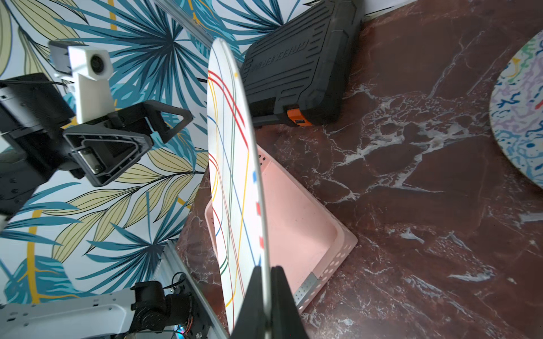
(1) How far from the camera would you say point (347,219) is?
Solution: approximately 31.4 cm
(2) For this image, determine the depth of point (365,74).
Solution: approximately 38.2 cm
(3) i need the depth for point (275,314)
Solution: approximately 6.5 cm
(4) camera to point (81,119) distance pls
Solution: approximately 22.9 cm
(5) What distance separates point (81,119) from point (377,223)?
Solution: approximately 41.4 cm
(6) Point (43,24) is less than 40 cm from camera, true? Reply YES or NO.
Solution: NO
